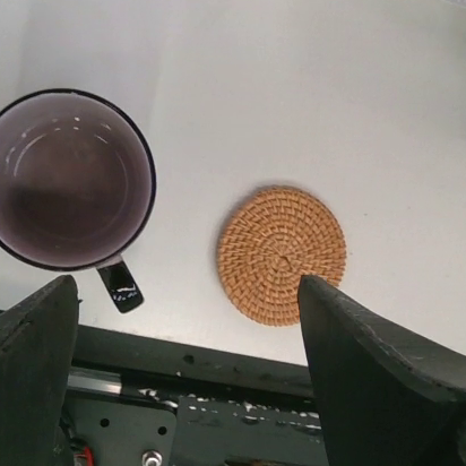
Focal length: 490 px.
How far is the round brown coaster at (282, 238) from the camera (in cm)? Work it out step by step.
Real span ≈ 9.8 cm
Edge pixels: (231, 300), (328, 209)
Span in the image = √((328 - 231)² + (300 - 209)²) = 133 px
Distance from the camera = focal length · real span / span in the image = 490 · 9.8 / 133 = 36.1 cm
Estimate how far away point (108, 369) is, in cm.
34.3
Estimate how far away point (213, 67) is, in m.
0.34
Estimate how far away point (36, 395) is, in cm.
10.9
